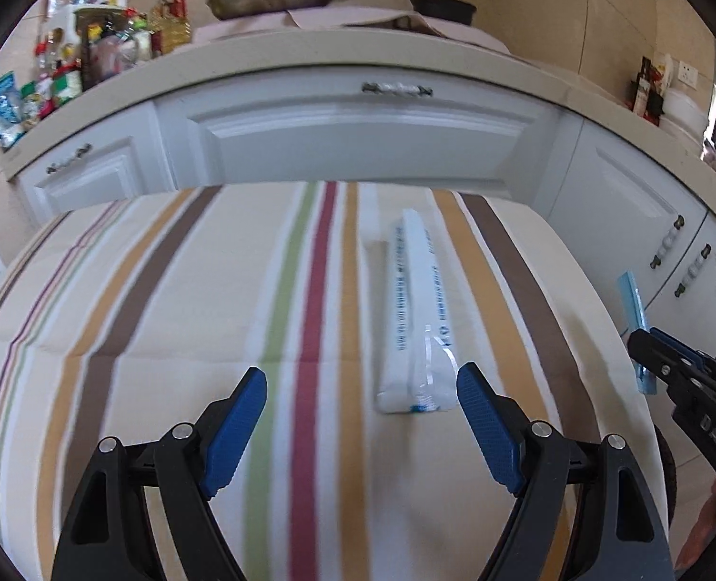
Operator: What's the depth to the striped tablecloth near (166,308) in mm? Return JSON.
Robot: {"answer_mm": 166}
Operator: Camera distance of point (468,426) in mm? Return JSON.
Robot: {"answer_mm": 123}
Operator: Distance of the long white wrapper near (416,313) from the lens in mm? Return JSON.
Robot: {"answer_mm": 151}
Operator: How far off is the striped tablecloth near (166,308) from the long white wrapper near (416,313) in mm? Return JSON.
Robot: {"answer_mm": 160}
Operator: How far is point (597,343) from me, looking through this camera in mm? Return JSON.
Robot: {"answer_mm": 156}
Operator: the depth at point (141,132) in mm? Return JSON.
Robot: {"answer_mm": 321}
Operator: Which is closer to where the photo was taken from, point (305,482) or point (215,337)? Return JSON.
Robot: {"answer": "point (305,482)"}
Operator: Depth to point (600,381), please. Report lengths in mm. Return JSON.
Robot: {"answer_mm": 134}
